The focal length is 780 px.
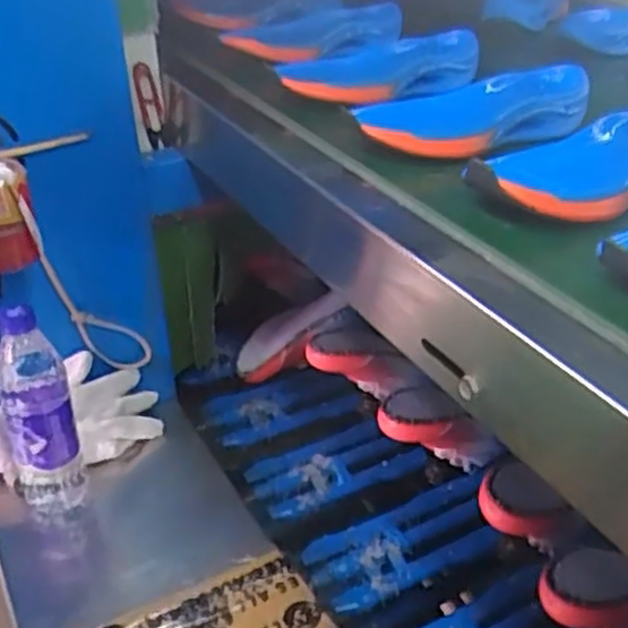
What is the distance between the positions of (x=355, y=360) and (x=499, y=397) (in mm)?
208

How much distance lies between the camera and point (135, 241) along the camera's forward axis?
0.885m

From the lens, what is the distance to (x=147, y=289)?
91.3 centimetres

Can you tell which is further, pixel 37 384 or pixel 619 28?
pixel 619 28

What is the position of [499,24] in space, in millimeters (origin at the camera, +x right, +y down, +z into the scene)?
(228, -356, 950)

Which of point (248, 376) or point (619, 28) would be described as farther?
point (248, 376)

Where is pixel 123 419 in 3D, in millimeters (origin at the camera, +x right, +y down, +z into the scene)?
(-212, 118, 892)

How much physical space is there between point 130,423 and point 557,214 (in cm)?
56.6

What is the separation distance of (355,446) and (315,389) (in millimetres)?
128

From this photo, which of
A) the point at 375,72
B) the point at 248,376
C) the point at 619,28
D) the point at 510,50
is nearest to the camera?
the point at 375,72

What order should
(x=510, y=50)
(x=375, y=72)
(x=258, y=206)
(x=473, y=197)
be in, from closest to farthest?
(x=473, y=197), (x=258, y=206), (x=375, y=72), (x=510, y=50)

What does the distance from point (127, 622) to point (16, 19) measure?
0.607 metres

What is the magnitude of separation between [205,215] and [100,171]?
0.123 metres

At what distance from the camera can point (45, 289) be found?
809mm

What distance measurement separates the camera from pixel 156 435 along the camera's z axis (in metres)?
0.910

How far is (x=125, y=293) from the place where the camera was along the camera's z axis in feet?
3.016

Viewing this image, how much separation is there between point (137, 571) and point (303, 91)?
0.485m

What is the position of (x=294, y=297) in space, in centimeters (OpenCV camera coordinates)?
(-2.7, -2.4, 113.3)

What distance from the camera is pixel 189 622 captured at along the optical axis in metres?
0.702

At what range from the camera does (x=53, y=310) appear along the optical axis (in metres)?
0.829

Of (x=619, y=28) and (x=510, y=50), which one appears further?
(x=510, y=50)

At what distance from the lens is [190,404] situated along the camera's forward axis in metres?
1.053

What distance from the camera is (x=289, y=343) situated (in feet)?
3.359
